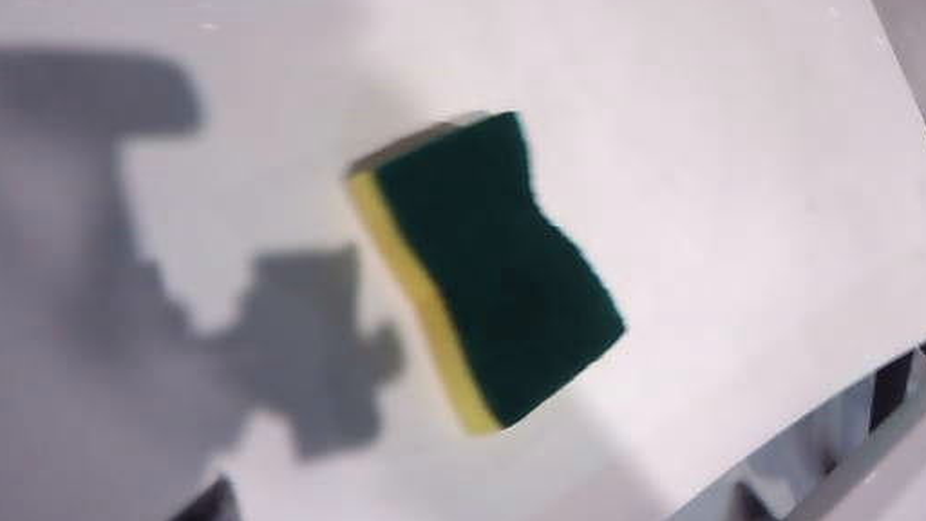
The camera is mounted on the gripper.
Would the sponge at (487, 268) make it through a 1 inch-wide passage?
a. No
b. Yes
a. No

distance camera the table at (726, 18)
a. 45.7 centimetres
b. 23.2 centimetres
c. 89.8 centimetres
a. 45.7 centimetres

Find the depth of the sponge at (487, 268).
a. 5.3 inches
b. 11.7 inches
b. 11.7 inches

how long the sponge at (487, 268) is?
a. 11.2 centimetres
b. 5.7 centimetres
a. 11.2 centimetres

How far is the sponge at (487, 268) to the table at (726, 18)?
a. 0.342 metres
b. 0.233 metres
b. 0.233 metres

